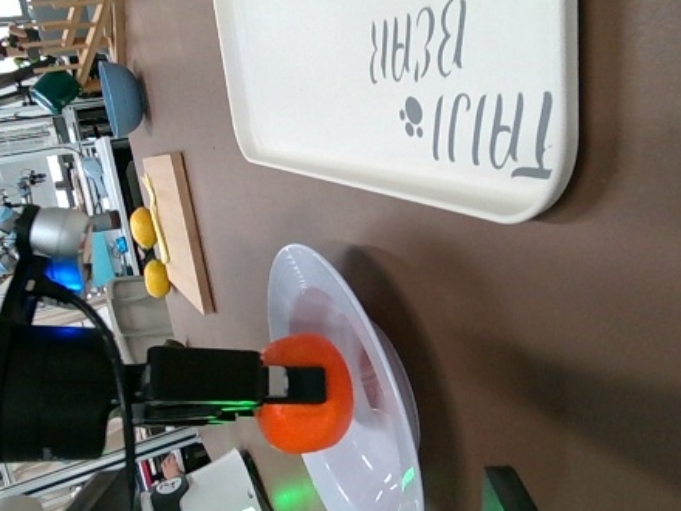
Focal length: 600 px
Q1. Could you tell me how far to the left or right the tray @ (396, 22) is from the fingers? In inches, please.
A1. 1.4 to the right

Q2. How much further along its pointing direction must the tool tip go to reach the level of the plate @ (366, 479)? In inches, please. Number only.
A2. 9.4

Q3. Would a 10 inches advance of the TCP along its approach vector fall short of the tray @ (396, 22)? Write 1 for yes and 0 for no.
A3. 0

